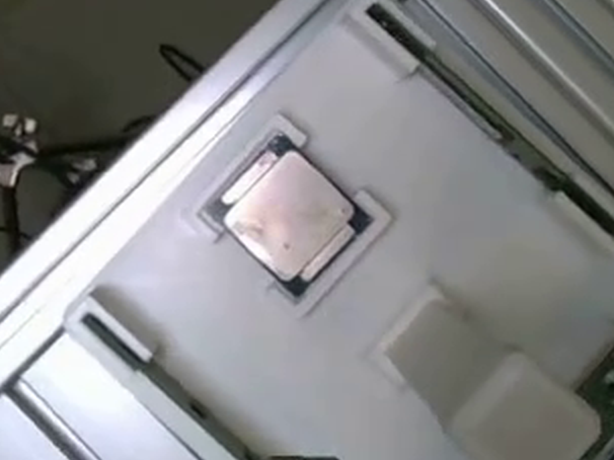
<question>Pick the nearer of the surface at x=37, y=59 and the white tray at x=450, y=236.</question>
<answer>white tray at x=450, y=236</answer>
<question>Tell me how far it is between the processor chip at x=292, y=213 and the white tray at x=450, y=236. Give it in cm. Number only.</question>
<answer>6.9</answer>
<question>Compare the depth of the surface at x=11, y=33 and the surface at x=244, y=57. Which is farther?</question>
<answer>surface at x=11, y=33</answer>
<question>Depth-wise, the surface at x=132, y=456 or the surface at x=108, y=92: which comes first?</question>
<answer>surface at x=132, y=456</answer>
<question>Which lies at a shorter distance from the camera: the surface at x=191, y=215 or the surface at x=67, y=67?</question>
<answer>surface at x=191, y=215</answer>
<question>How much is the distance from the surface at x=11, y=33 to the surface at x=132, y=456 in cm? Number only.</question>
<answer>101.3</answer>
